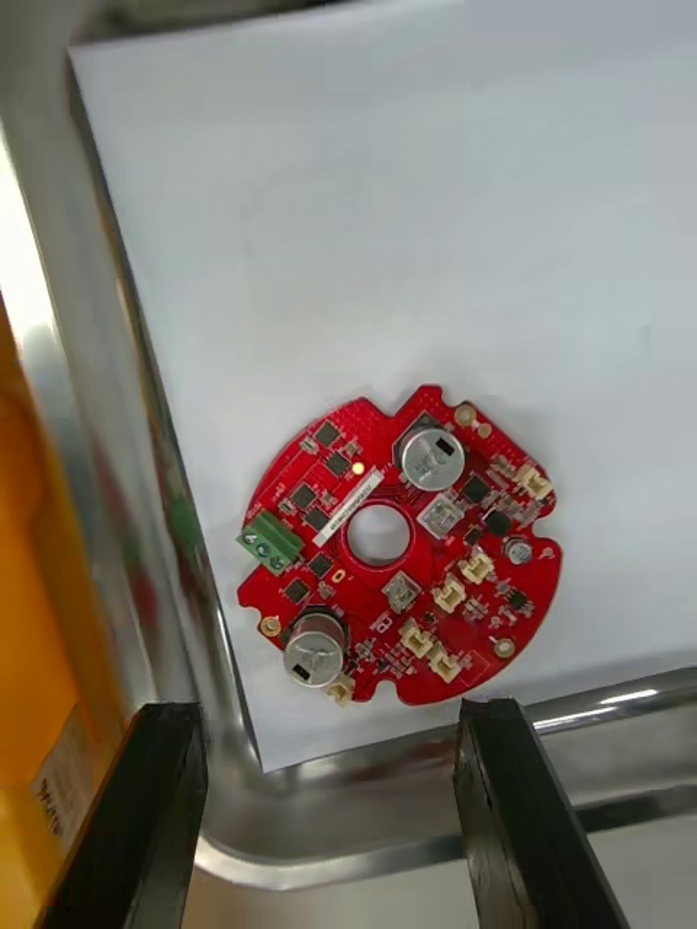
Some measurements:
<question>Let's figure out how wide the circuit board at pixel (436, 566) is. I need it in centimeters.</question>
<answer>About 8.8 cm.</answer>
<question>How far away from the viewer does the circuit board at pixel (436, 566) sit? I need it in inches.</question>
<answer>About 6.5 in from the camera.</answer>
